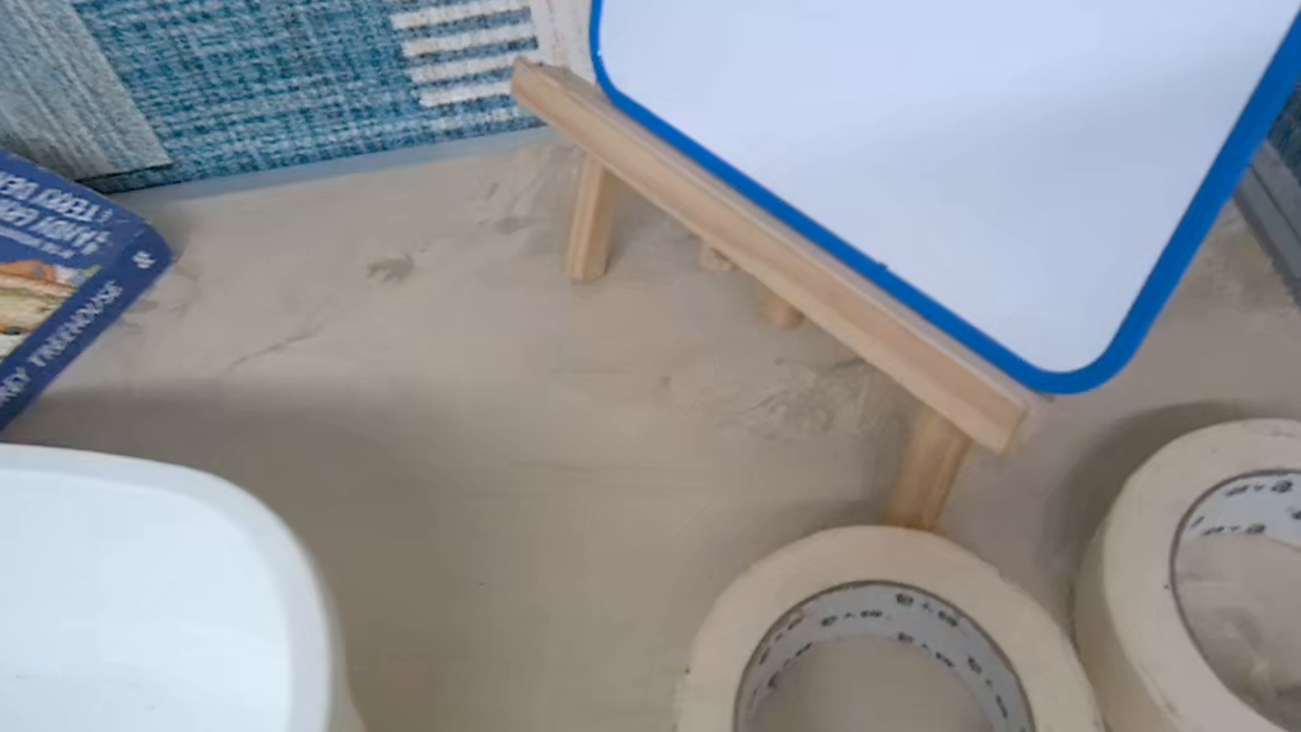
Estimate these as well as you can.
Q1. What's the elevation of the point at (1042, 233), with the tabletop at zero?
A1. about 4.5 inches

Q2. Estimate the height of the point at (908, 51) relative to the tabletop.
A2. about 5.3 inches

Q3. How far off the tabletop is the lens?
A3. about 10.8 inches

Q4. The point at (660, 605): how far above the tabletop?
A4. about 0.0 inches

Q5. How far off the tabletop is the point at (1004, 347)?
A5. about 3.5 inches

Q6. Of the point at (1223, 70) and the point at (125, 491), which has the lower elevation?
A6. the point at (125, 491)

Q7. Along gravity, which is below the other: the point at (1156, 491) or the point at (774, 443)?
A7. the point at (774, 443)

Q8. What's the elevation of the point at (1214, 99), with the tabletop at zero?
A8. about 6.0 inches

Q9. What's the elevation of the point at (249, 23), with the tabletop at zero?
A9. about 2.1 inches

